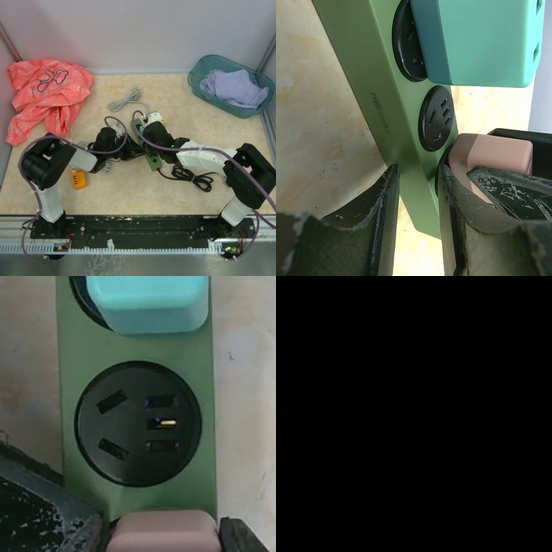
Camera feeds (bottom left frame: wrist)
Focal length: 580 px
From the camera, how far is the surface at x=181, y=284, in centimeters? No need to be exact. Approximately 12 cm.
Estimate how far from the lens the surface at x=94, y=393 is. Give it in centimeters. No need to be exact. Approximately 17 cm.
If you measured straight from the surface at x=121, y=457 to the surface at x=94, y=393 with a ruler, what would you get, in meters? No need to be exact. Roughly 0.02 m.
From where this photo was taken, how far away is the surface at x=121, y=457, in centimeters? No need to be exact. It's roughly 17 cm from the lens.
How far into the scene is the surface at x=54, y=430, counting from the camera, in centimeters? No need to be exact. About 20 cm.
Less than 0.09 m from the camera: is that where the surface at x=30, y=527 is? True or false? false
